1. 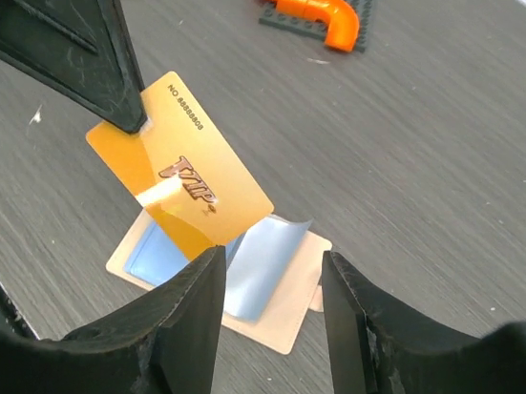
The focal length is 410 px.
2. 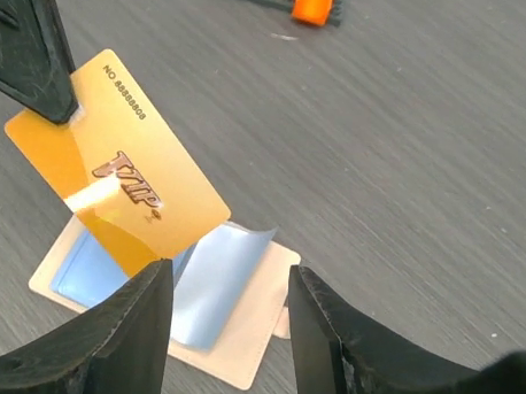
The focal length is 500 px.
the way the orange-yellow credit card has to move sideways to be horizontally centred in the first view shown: right.
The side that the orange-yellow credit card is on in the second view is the left.
